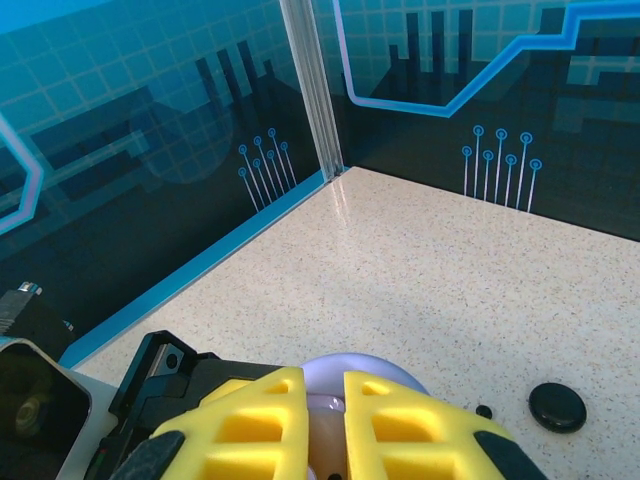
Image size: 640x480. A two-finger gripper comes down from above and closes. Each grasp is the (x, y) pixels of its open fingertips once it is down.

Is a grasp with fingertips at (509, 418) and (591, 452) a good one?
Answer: No

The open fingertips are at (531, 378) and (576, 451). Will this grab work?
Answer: Yes

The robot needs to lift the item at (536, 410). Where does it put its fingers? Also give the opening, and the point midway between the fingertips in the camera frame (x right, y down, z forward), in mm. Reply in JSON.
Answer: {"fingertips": [[518, 394], [597, 429]], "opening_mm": 70, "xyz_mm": [234, 167, 386]}

